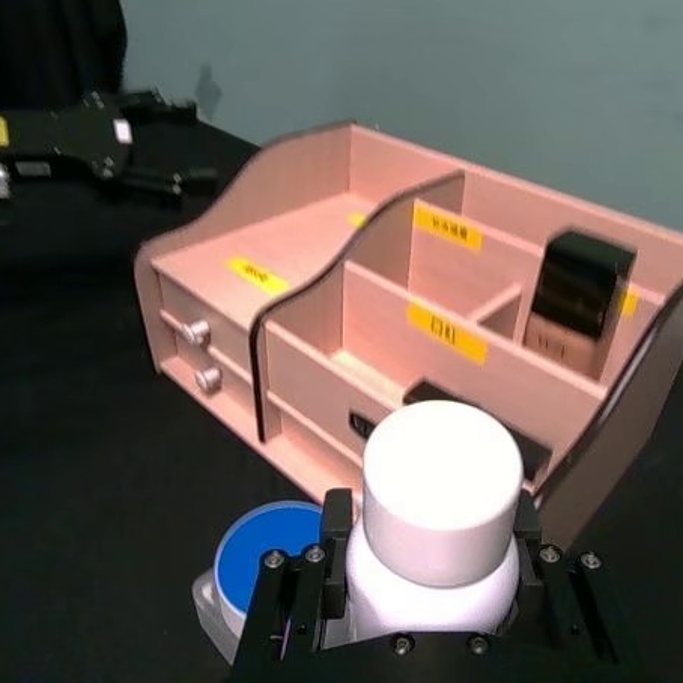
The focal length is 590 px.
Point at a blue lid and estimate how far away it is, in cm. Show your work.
Position in the image: (286, 525)
Edges: (218, 590), (304, 503)
Size in pixels = √((304 − 218)² + (590 − 503)²) = 122 px
Actual size ≈ 4.8 cm
Distance = focal length × actual size ÷ size in pixels = 590 × 4.8 ÷ 122 = 23.2 cm
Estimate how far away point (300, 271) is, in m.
0.36
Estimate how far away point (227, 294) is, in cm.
33.8
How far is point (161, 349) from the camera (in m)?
0.40
